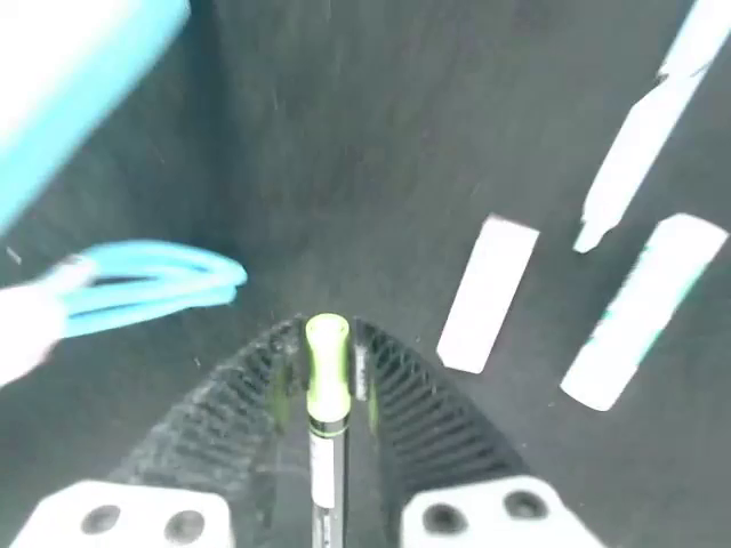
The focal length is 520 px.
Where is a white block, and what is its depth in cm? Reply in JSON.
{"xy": [488, 292], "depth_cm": 22.0}
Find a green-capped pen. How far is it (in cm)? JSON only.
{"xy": [328, 340], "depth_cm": 12.2}
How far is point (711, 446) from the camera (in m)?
0.241
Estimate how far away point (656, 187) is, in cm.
21.7
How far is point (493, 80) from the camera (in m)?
0.205
